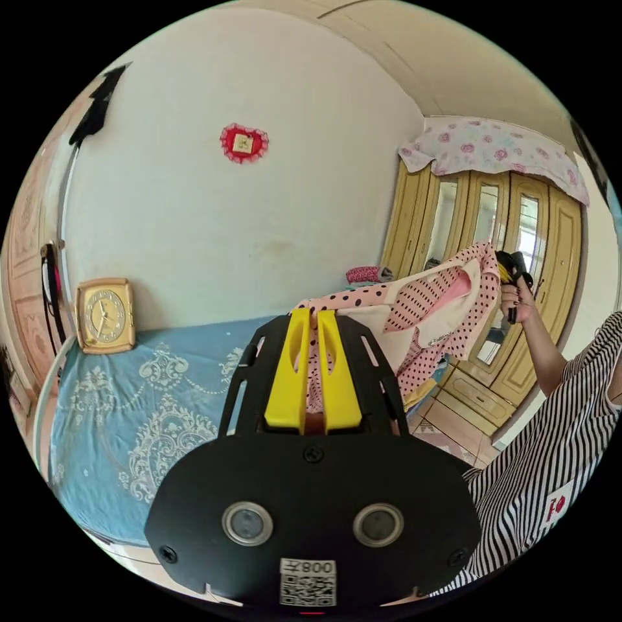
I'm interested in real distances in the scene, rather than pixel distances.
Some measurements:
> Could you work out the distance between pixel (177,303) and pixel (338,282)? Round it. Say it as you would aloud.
one hundred twenty-two centimetres
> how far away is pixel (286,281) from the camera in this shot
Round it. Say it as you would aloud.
one hundred twenty-four centimetres
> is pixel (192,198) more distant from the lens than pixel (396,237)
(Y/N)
N
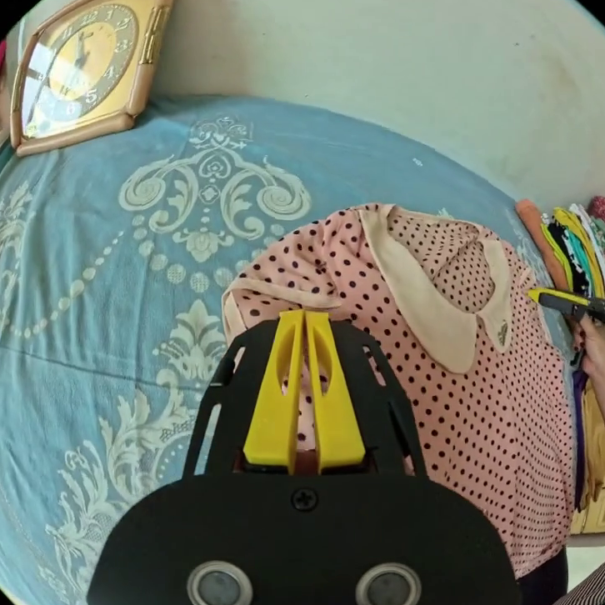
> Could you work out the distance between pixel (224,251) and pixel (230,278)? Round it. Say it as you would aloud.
three centimetres
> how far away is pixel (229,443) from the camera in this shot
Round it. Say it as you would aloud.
six centimetres
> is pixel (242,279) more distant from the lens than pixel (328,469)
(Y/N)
Y
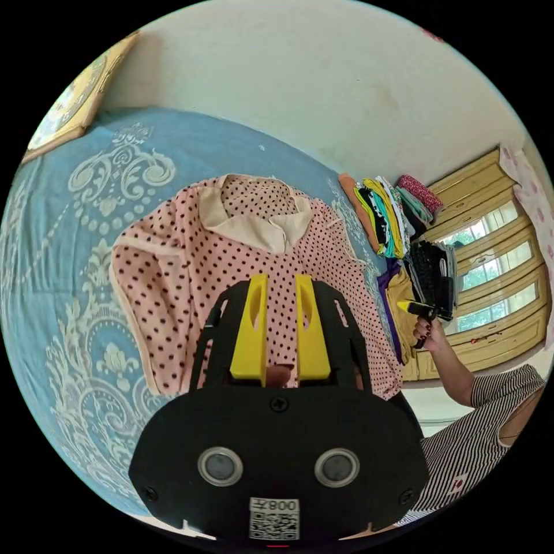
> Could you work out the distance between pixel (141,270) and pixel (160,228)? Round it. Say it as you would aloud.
six centimetres
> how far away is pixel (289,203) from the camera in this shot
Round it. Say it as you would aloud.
thirty-eight centimetres
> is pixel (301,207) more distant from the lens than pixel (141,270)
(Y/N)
Y
